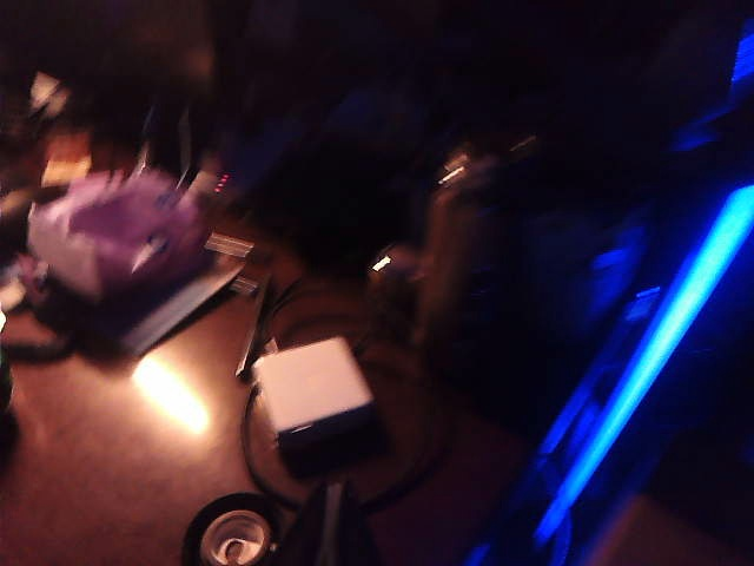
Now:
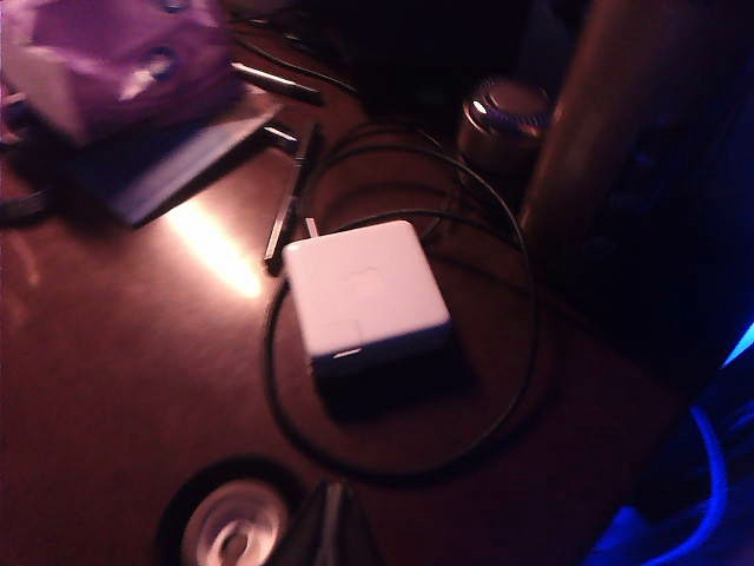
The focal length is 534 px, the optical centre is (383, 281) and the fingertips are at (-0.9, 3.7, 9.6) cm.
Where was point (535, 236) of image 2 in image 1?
[425, 344]
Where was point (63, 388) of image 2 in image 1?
[92, 473]
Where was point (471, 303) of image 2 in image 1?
[388, 392]
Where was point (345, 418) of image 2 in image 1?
[302, 475]
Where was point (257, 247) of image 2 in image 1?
[229, 366]
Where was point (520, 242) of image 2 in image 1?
[416, 349]
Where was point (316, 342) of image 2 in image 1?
[281, 422]
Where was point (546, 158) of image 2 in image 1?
[422, 294]
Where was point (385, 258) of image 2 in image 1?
[327, 363]
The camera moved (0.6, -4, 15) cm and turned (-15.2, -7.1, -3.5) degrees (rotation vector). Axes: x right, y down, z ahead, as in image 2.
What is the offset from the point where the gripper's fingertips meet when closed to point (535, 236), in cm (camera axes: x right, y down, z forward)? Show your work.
Match in image 1: (425, 344)
Lens distortion: small
With the camera's turn undone = (425, 344) rotated by (15.2, 7.1, 3.5) degrees = (494, 206)
Disparity in x = 494 - 535 = -41 px
Pixels from centre = 494 - 383 = 111 px
Depth = (focal length * move right - pixels from centre * move ahead) / disparity = (534 * 0.6 - 111 * 15) / (-41) = (320.4 - 1665) / (-41) = -1344.6 / (-41) = 32.8 cm
Right of the camera = (x - centre x) * depth / focal length = (535 - 383) * 32.8 / 534 = 9.3 cm
Down from the camera = (y - centre y) * depth / focal length = (236 - 281) * 32.8 / 534 = -2.8 cm
Offset = (right, down, depth) - fingertips = (9.3, -2.8, 32.8) - (-0.9, 3.7, 9.6) = (10.2, -6.5, 23.2) cm
Is that point where the fingertips would close? no
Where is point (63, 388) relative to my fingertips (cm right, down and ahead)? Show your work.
Match in image 1: (92, 473)
Lens distortion: small
With the camera's turn undone = (92, 473) rotated by (15.2, 7.1, 3.5) degrees = (179, 304)
Disparity in x = 179 - 63 = 116 px
Pixels from centre = 179 - 383 = -204 px
Depth = (focal length * move right - pixels from centre * move ahead) / disparity = (534 * 0.6 - (-204) * 15) / 116 = (320.4 - (-3060)) / 116 = 3380.4 / 116 = 29.1 cm
Right of the camera = (x - centre x) * depth / focal length = (63 - 383) * 29.1 / 534 = -17.4 cm
Down from the camera = (y - centre y) * depth / focal length = (388 - 281) * 29.1 / 534 = 5.8 cm
Offset = (right, down, depth) - fingertips = (-17.4, 5.8, 29.1) - (-0.9, 3.7, 9.6) = (-16.5, 2.1, 19.5) cm
Is that point where the fingertips would close? no
